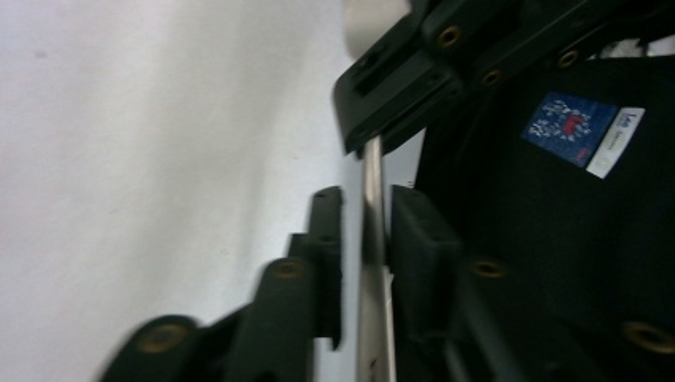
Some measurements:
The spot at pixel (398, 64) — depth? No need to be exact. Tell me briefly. 10 centimeters, roughly.
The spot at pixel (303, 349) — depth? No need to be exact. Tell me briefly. 5 centimeters, roughly.
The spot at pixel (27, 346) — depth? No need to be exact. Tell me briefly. 14 centimeters, roughly.
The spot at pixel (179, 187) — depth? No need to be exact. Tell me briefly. 16 centimeters, roughly.
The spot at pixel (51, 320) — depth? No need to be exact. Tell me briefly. 15 centimeters, roughly.
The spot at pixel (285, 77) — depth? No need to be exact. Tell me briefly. 18 centimeters, roughly.
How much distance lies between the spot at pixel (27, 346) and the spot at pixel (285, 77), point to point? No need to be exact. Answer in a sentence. I get 16 centimeters.
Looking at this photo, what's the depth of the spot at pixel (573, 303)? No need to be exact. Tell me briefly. Close to 20 centimeters.
